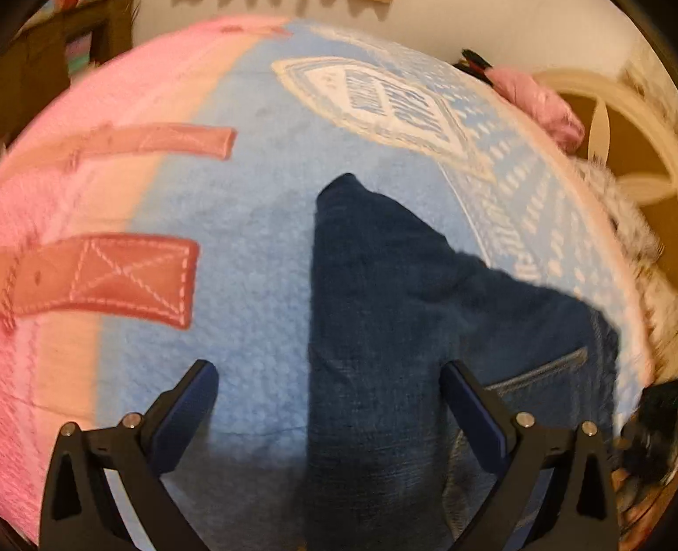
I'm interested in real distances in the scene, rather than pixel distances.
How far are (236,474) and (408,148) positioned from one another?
1.063 ft

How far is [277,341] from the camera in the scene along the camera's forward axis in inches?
4.86

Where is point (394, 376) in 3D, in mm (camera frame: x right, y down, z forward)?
(23, 41, 103)

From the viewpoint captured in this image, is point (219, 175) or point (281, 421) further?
point (219, 175)

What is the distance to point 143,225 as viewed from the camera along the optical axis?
123mm

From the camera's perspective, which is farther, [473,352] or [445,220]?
[445,220]

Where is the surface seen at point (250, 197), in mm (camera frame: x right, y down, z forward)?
(-56, -50, 161)

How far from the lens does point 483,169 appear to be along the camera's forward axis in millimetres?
330

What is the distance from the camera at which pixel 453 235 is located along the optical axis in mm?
214

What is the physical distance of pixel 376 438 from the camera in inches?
3.63

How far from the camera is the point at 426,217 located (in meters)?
0.214

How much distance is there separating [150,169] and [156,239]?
67 mm

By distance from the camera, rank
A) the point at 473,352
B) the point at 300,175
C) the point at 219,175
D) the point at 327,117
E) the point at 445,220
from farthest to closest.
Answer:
the point at 327,117, the point at 445,220, the point at 300,175, the point at 219,175, the point at 473,352

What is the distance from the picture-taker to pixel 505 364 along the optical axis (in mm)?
133

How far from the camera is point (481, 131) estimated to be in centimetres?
44.0

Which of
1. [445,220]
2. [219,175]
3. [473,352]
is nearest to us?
[473,352]

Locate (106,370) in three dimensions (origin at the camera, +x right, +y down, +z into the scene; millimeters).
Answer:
(-109, 43, 85)

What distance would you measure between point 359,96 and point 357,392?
383 mm

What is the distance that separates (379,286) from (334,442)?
6.8 cm

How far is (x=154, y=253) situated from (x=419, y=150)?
0.287 m

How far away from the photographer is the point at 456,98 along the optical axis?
53.3cm

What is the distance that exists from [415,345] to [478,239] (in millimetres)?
164

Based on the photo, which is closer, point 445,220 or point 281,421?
point 281,421
